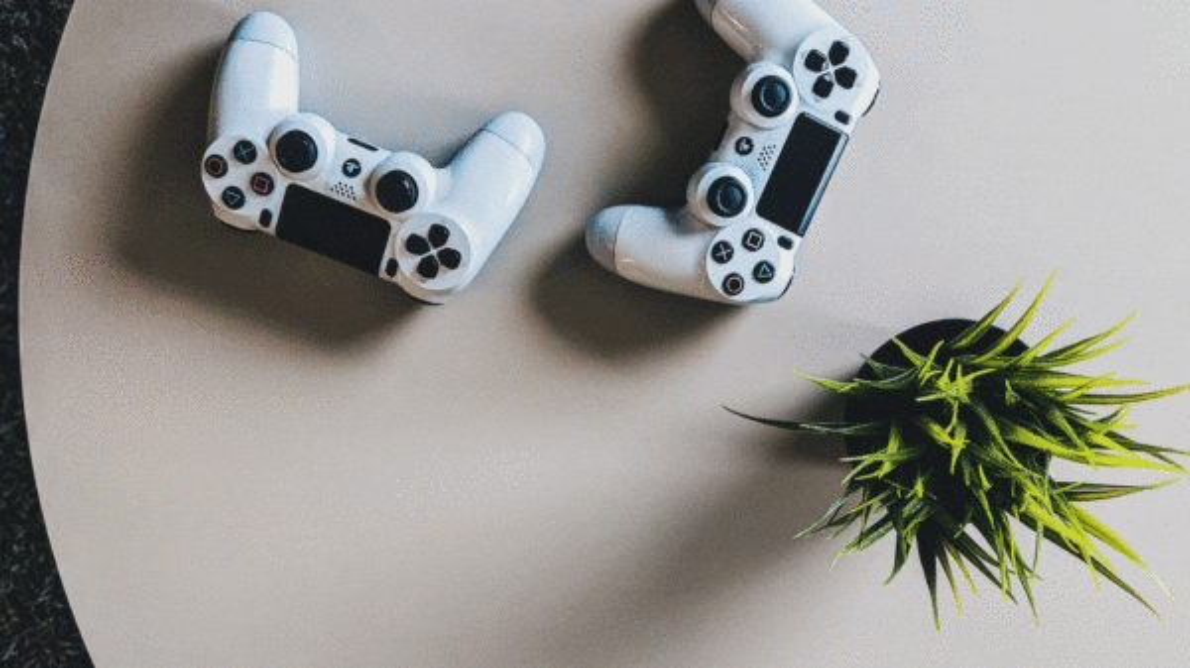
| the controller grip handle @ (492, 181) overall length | 0.088 metres |
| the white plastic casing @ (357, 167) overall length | 0.152 metres |
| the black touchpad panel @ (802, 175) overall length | 0.053 metres |
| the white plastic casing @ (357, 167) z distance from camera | 0.590 metres |
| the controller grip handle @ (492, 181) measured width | 0.041 metres |
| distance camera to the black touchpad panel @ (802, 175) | 0.594 metres |
